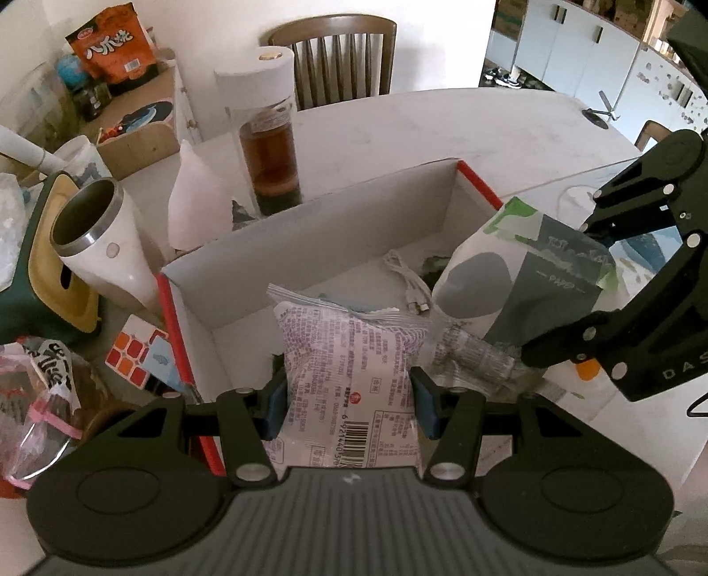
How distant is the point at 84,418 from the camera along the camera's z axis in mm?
220

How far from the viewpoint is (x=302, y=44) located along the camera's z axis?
798 millimetres

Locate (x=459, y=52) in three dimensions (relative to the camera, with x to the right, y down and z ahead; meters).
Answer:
(0.434, -1.036, 1.055)

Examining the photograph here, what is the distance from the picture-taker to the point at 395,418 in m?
0.122

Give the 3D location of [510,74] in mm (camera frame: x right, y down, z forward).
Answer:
(1273, -1847, 2038)

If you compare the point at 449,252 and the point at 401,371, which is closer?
the point at 401,371

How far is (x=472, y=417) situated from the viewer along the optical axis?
81 mm

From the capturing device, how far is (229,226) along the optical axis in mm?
310

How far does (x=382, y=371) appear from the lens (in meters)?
0.128

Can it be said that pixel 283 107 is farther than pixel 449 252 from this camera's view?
No

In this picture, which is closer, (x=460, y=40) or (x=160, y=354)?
(x=160, y=354)

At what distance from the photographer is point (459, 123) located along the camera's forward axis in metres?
0.509

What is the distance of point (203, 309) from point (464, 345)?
228 millimetres

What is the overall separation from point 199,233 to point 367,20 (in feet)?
3.267

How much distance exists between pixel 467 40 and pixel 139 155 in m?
1.312

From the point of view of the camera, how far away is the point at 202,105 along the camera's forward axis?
779 mm

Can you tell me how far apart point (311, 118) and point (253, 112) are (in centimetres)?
29.8
